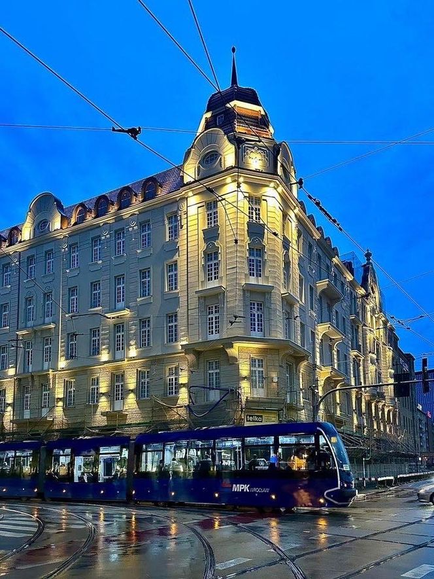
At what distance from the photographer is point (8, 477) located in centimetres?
3538

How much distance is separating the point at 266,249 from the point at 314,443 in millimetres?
15730

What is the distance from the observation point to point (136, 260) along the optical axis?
4153 centimetres

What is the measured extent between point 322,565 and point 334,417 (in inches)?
1373

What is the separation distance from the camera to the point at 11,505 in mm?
30750

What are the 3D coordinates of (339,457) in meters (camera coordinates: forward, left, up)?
(23.38, -4.47, -6.12)

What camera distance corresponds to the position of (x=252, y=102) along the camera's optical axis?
134ft

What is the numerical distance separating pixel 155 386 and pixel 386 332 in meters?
41.3

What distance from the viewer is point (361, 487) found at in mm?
40500

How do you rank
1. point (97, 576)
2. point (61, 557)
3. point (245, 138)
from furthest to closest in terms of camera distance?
point (245, 138) → point (61, 557) → point (97, 576)

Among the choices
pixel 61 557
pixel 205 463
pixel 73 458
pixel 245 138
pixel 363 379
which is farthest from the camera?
pixel 363 379

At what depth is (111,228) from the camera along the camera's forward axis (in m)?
43.7

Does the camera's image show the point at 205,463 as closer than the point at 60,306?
Yes

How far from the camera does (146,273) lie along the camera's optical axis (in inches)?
1618

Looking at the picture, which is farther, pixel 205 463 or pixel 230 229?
pixel 230 229

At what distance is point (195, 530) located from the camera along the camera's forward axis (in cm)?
1739

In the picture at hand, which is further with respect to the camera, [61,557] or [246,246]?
[246,246]

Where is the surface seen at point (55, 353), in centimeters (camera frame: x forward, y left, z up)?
(4425, 1112, -442)

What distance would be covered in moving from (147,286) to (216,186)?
798 centimetres

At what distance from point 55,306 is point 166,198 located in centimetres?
1196

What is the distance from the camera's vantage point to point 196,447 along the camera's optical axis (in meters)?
27.0

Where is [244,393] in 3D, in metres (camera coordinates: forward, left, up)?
(34.34, -1.49, -5.57)

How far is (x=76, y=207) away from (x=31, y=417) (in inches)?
600
